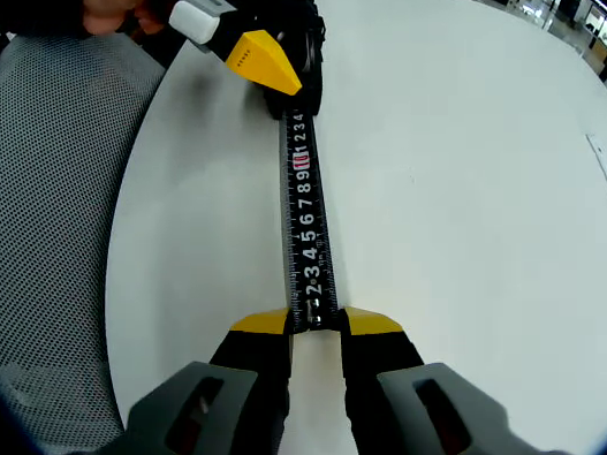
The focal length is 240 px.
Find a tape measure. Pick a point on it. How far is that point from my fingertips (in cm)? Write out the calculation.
Where the fingertips would meet: at (317, 305), depth ≈ 12.5 cm
Tape measure: at (309, 271), depth ≈ 12.0 cm
Ahead = object depth − fingertip depth = 12.0 − 12.5 = -0.5 cm
Right of the fingertips ≈ -0.5 cm
Down from the fingertips ≈ -2.3 cm
Distance = √(ahead² + right² + down²) = √((-0.5)² + (-0.5)² + (-2.3)²) = 2.4 cm
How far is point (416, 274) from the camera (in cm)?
13.0
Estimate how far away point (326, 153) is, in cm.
17.0
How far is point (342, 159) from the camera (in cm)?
16.7
